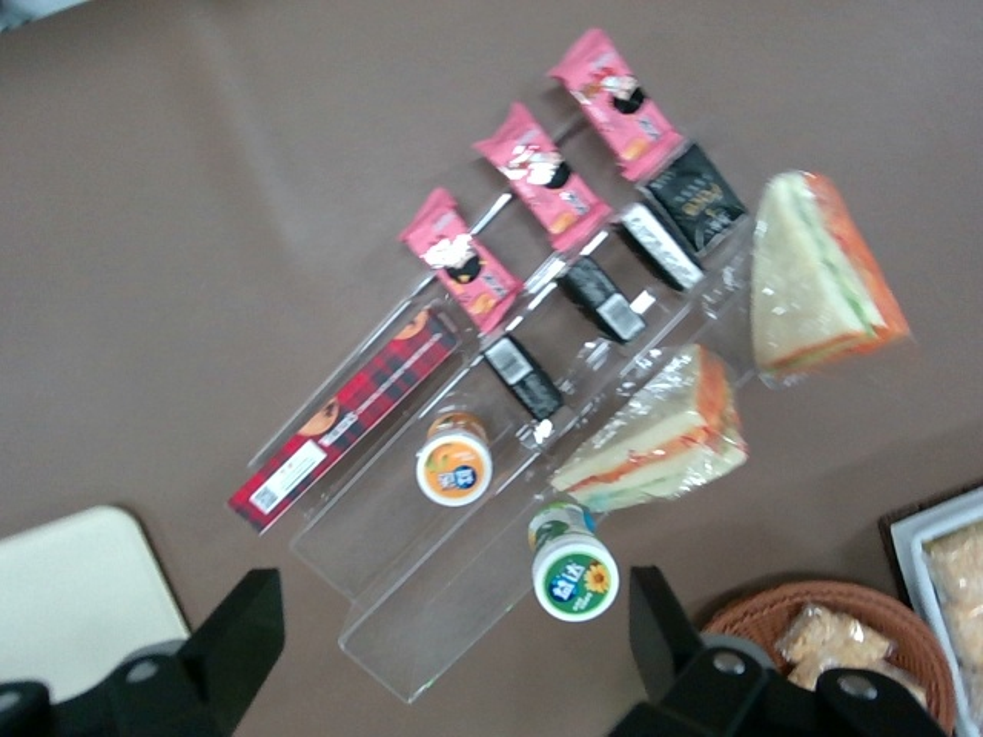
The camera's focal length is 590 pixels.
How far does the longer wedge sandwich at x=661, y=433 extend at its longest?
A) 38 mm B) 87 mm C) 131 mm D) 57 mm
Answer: C
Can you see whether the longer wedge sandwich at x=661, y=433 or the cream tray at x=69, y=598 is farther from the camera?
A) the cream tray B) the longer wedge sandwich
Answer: A
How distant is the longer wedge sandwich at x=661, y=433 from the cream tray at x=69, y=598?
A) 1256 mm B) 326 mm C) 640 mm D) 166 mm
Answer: C
